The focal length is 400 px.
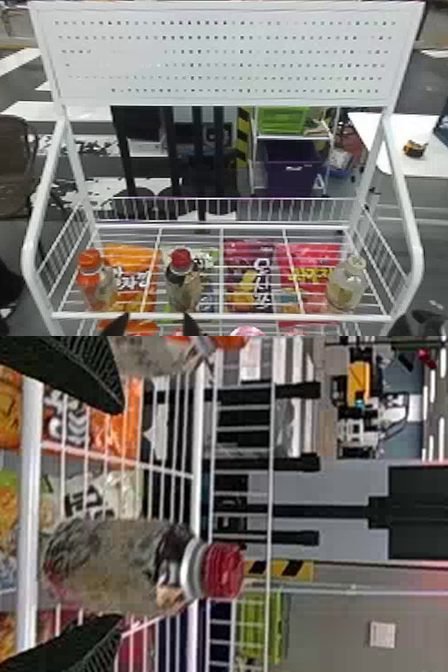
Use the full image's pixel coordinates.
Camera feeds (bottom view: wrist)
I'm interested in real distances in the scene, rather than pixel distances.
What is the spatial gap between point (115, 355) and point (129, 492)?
0.955ft

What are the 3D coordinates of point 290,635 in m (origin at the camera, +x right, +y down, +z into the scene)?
(0.355, 0.701, 2.077)

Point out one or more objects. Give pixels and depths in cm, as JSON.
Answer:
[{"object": "red-capped bottle", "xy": [126, 567], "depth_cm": 25.6}]

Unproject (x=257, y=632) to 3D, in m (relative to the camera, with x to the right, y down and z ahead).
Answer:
(0.153, 0.579, 1.784)

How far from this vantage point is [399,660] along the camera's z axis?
1.843 m

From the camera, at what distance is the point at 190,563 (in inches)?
10.20

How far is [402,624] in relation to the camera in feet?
6.074

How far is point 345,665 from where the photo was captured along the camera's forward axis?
1.948m

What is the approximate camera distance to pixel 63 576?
274mm

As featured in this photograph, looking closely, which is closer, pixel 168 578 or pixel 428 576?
pixel 168 578

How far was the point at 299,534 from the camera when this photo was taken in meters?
1.608

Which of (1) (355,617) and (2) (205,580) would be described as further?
(1) (355,617)

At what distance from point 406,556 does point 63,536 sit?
1.261 meters

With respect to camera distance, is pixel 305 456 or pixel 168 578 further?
pixel 305 456

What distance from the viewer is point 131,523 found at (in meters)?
0.281

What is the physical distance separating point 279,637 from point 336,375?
19.781ft

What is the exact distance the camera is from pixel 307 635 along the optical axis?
204.0 centimetres

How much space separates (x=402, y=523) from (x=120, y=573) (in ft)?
3.888
